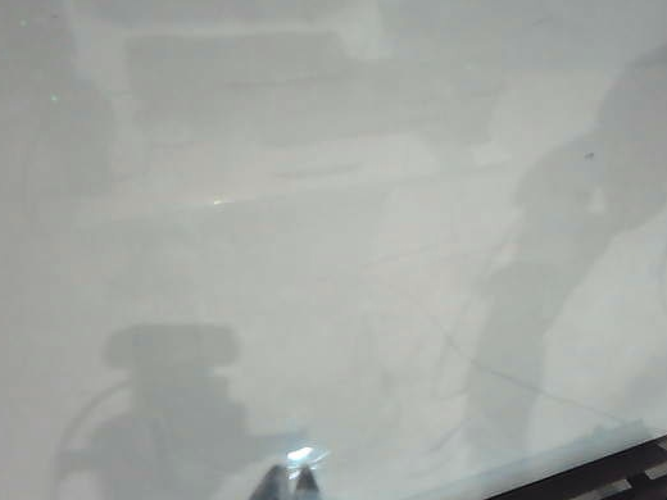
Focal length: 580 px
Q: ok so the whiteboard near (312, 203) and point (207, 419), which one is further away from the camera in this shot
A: Point (207, 419) sits farther back.
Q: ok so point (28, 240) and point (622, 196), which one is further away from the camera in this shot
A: Point (622, 196) sits farther back.
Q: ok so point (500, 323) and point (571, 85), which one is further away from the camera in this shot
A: Point (500, 323) sits farther back.
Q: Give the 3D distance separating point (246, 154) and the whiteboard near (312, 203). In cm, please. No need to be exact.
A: Estimated: 6 cm.
